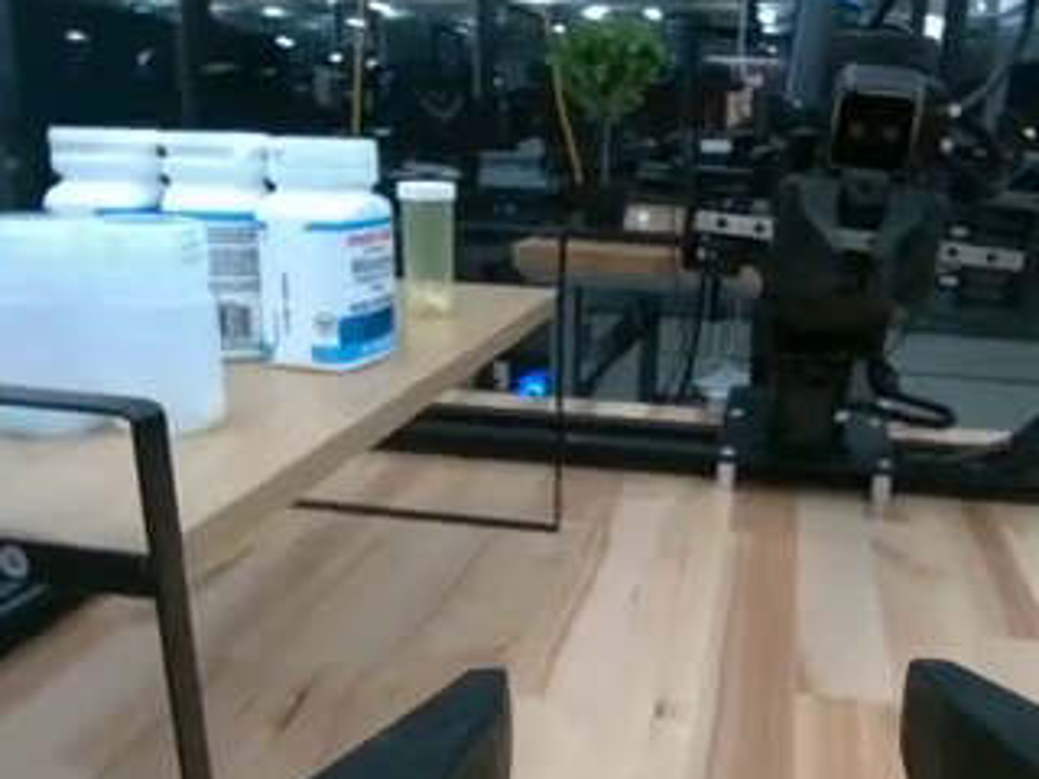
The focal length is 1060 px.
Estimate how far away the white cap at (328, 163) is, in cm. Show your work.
Actual size ≈ 3.9 cm
Edge pixels: (271, 163), (378, 163)
Size in the image = 378 - 271 = 107 px
Distance from the camera = focal length * actual size / size in the image = 1060 * 3.9 / 107 = 38.6 cm
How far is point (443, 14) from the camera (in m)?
3.346
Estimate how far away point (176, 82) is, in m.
3.470
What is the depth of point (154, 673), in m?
0.468
